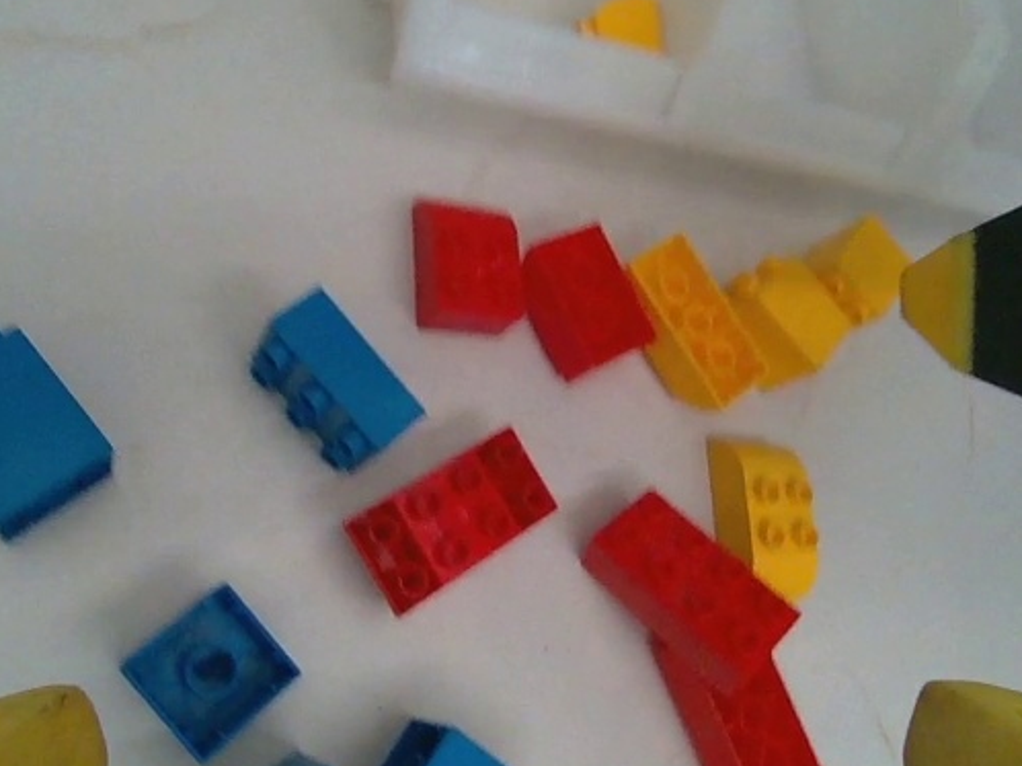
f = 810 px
<question>What's the grasp width for the orange-yellow lego @ <704, 356>? Reply in plain English.</question>
<answer>3.7 centimetres</answer>
<question>Guess the length of the orange-yellow lego @ <704, 356>. Reply in plain English.</question>
<answer>Around 6.3 centimetres, longest side.</answer>
